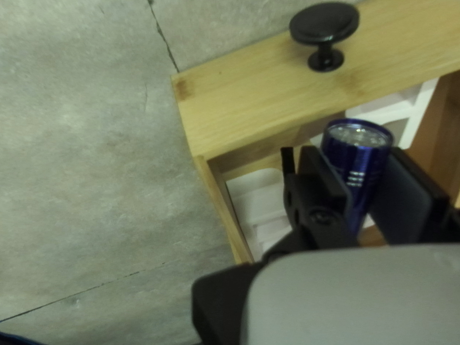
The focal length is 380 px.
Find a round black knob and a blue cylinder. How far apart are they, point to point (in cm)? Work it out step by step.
Round black knob: at (324, 23), depth ≈ 16.4 cm
Blue cylinder: at (357, 140), depth ≈ 14.9 cm
Offset in the image plane ≈ 5.2 cm
Depth offset = 16.4 − 14.9 = 1.5 cm
Straight-line distance = √(offset in the image plane² + depth offset²) = √(5.2² + 1.5²) = 5.4 cm
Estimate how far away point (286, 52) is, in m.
0.199
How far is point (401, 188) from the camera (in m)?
0.134
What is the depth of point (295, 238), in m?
0.114
